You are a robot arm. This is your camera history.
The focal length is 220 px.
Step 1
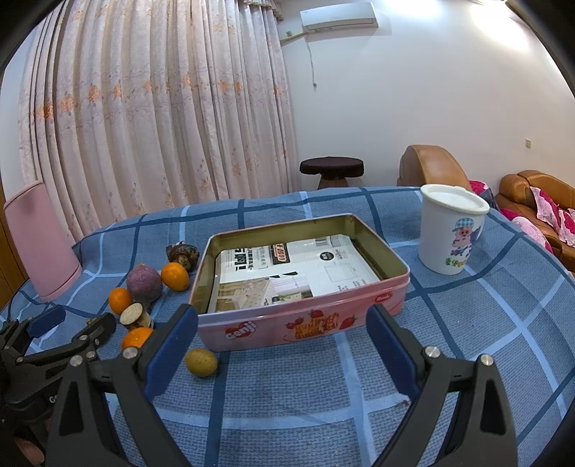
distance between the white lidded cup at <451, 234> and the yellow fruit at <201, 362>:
0.281 m
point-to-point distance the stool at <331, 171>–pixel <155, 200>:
1.463 m
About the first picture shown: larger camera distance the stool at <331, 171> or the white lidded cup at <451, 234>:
the stool
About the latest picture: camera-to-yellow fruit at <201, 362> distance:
0.150 m
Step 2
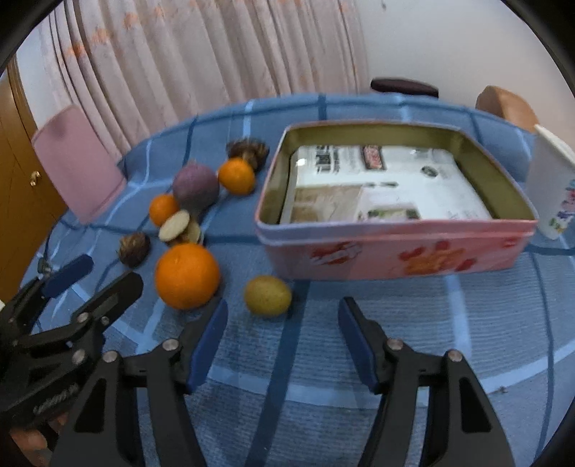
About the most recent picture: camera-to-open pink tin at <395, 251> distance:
0.107 m
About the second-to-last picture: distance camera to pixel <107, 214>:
0.849 m
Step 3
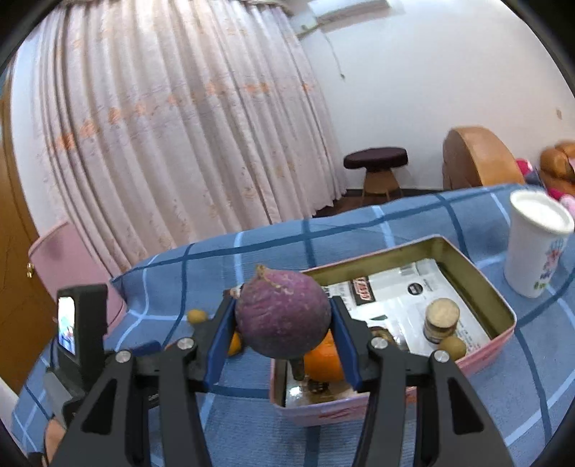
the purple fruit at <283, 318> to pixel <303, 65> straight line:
2.474 m
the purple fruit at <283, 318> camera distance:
0.090 m
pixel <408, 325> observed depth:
0.179 m
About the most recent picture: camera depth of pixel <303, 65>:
1.682 m
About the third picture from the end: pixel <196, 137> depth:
1.189 m
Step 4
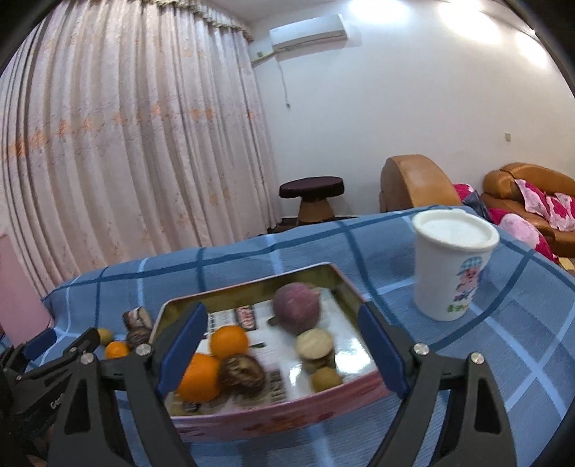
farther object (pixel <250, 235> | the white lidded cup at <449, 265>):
pixel <250, 235>
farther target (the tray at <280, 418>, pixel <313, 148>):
pixel <313, 148>
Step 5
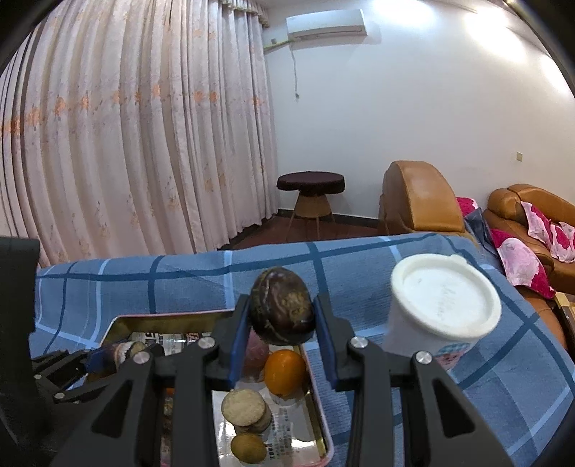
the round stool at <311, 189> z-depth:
1.834 m
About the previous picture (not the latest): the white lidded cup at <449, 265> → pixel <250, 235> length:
2.054 m
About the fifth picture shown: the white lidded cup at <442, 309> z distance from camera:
0.115 m
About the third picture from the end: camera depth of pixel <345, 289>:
0.244 m
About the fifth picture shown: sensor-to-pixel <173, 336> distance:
0.208 m
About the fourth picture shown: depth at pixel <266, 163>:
2.265 m
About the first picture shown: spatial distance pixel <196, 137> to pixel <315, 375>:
1.412 m
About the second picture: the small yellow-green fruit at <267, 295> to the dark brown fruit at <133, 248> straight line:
0.150 m
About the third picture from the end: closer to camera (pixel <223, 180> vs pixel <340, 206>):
pixel <223, 180>
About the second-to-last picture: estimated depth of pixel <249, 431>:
0.109 m
